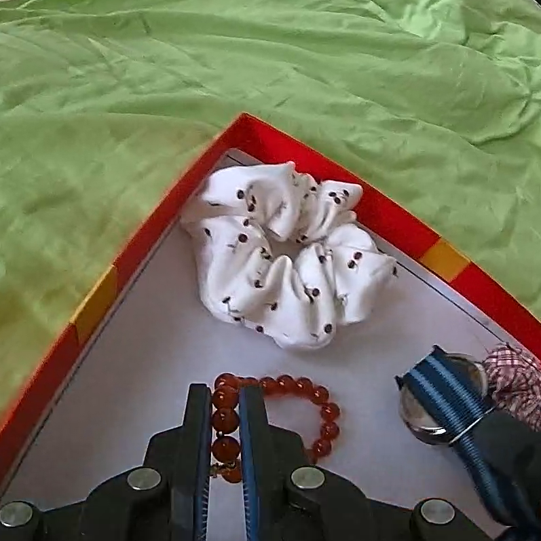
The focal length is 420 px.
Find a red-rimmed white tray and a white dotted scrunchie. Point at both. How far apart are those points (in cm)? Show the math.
Red-rimmed white tray: pixel (110, 384), depth ~ 14.4 cm
White dotted scrunchie: pixel (246, 209), depth ~ 16.7 cm
Offset in the image plane ~ 8.3 cm
Depth offset = 16.7 - 14.4 = 2.3 cm
Distance = sqrt(offset in the image plane**2 + depth offset**2) = sqrt(8.3**2 + 2.3**2) = 8.6 cm
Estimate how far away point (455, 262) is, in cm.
21.6
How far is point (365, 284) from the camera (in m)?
0.161
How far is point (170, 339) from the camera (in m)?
0.159
